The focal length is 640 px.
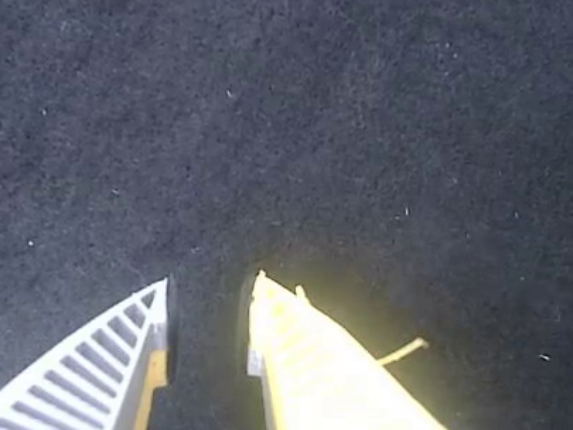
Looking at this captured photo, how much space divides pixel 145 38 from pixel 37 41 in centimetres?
2.6

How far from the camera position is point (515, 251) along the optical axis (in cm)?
15.4

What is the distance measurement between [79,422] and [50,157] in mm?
75

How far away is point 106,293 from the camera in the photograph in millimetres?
146

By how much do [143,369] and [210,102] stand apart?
0.07m

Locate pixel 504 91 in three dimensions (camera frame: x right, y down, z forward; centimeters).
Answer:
(5.1, -2.9, 15.7)

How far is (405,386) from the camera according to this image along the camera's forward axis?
0.15 m

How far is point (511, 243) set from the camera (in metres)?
0.15

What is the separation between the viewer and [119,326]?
4.59 inches

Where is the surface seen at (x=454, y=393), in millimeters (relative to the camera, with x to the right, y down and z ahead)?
(38, 41, 151)

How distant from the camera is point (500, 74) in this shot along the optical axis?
15.7 centimetres

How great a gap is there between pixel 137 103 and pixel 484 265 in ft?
0.29

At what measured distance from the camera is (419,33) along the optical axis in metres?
0.16

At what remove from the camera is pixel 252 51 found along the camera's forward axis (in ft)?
0.50

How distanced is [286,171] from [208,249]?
0.03 m

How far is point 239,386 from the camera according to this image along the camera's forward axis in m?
0.15

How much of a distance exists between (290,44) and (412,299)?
6.6cm

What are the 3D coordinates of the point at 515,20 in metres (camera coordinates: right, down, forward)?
(0.054, -0.046, 0.158)
